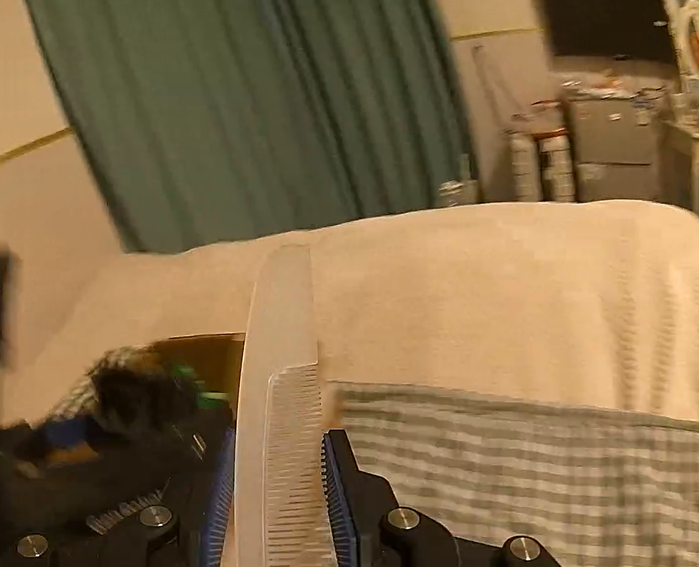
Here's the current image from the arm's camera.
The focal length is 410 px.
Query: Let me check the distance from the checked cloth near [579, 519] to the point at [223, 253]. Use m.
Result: 0.781 meters
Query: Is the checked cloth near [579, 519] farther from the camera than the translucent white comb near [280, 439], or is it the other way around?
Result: the checked cloth
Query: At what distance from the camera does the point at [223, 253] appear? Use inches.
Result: 33.0 inches
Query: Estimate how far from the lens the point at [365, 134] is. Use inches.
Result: 93.0 inches
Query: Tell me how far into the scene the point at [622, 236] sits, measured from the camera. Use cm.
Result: 50.5 centimeters
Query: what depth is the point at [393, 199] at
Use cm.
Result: 250.6 centimeters
